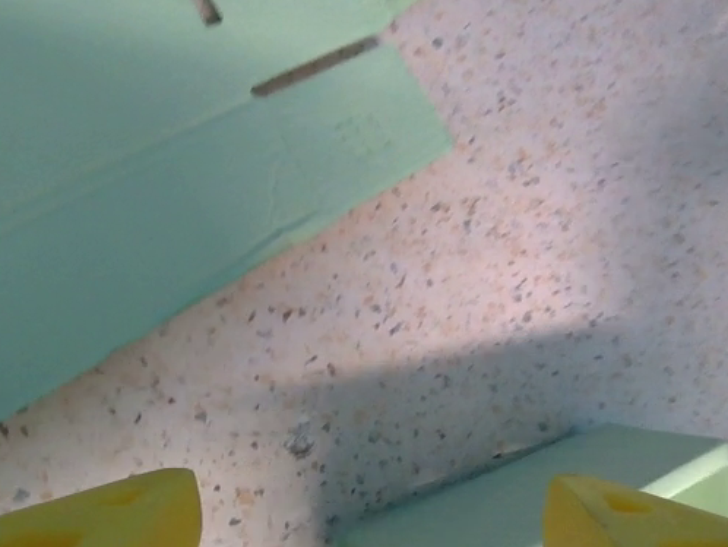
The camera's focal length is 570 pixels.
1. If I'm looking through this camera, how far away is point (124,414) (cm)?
12.7 cm
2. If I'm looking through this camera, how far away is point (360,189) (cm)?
14.7 cm
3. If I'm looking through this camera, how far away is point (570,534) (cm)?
8.0 cm
